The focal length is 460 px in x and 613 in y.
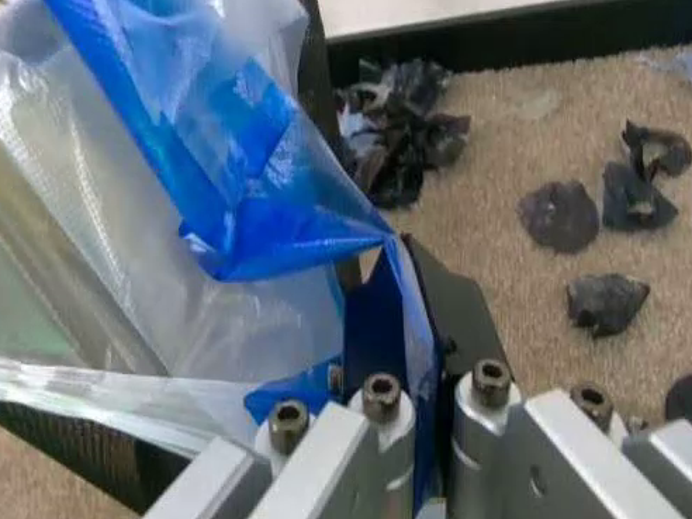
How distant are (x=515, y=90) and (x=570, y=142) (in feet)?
0.27

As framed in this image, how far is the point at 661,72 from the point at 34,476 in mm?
643

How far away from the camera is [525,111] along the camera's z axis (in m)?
0.46

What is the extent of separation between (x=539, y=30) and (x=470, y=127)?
107mm

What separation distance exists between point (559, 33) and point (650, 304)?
0.25 metres

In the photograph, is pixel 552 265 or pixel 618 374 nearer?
pixel 618 374

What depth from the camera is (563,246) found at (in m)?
0.36

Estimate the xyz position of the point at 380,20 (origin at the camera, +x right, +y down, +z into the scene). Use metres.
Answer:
(0.039, -0.201, 0.512)

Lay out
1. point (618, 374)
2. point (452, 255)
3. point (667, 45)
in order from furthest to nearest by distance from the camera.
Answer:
point (667, 45)
point (452, 255)
point (618, 374)

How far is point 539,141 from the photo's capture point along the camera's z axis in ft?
1.42

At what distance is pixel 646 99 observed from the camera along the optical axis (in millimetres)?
426

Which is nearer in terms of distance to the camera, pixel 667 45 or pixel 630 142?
pixel 630 142

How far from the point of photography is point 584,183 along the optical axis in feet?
1.29

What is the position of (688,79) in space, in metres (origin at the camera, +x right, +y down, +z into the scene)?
(0.324, -0.128, 0.420)

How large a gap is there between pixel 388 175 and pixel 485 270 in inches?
4.96

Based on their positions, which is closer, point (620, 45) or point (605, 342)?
point (605, 342)

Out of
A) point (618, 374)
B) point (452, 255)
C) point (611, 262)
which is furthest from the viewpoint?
point (452, 255)

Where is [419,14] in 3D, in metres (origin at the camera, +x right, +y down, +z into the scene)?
(0.081, -0.201, 0.497)

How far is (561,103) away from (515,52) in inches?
2.81

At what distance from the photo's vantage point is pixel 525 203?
0.40 m

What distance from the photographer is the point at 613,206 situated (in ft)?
1.21

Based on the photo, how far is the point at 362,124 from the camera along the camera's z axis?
496 mm

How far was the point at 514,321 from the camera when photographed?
34.3 centimetres
